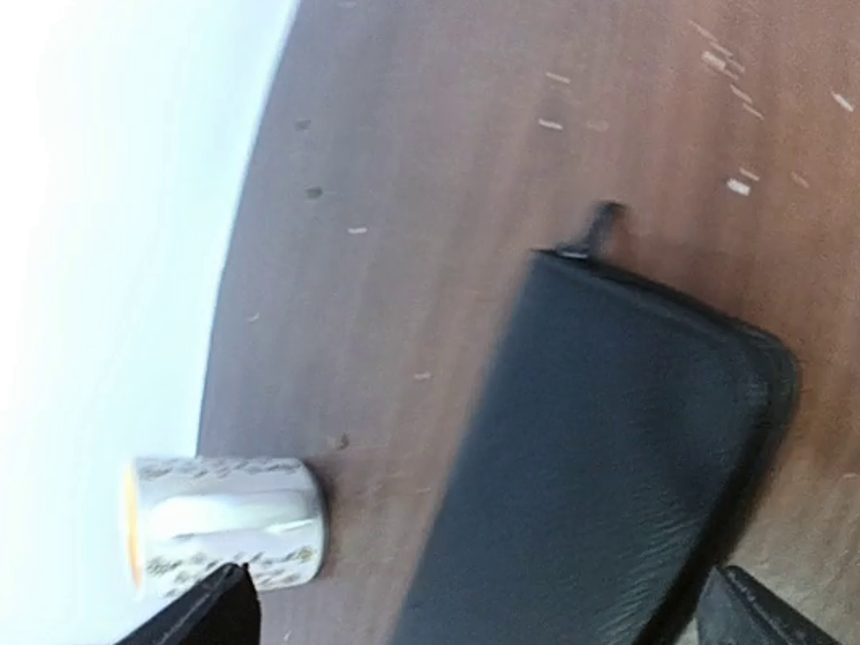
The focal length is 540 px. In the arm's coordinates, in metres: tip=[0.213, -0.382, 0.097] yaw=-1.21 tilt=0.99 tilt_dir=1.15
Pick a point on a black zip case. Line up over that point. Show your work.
Black zip case: at (622, 470)
Where the gripper would land: (640, 552)
Gap right in the image ~ -0.007 m
Gap up in the image ~ 0.022 m
Image right, in the arm's axes = (cos(yaw), sin(yaw)) = (cos(-1.21), sin(-1.21)) = (0.353, -0.936)
Image up, in the arm's axes = (-sin(yaw), cos(yaw)) = (0.936, 0.353)
Move = gap right * image right + gap up * image up = -0.007 * (0.353, -0.936) + 0.022 * (0.936, 0.353) = (0.018, 0.014) m
Goal = tip + move = (0.213, -0.382) + (0.018, 0.014) = (0.231, -0.368) m
Length of the move = sqrt(0.018**2 + 0.014**2) = 0.023 m
Lined up before moving (within 0.02 m)? 0.023 >= 0.02, so no
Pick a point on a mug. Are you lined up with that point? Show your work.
Mug: at (225, 522)
Where the gripper would land: (640, 552)
Gap right in the image ~ -0.230 m
Gap up in the image ~ -0.022 m (measured parallel to the ground, though from here the point appears above the landing spot)
Image right, in the arm's axes = (cos(yaw), sin(yaw)) = (cos(-1.21), sin(-1.21)) = (0.353, -0.936)
Image up, in the arm's axes = (-sin(yaw), cos(yaw)) = (0.936, 0.353)
Move = gap right * image right + gap up * image up = -0.230 * (0.353, -0.936) + (-0.022) * (0.936, 0.353) = (-0.102, 0.208) m
Goal = tip + move = (0.213, -0.382) + (-0.102, 0.208) = (0.111, -0.174) m
Length of the move = sqrt((-0.102)**2 + 0.208**2) = 0.232 m
Lined up (within 0.02 m)? 0.232 >= 0.02, so no
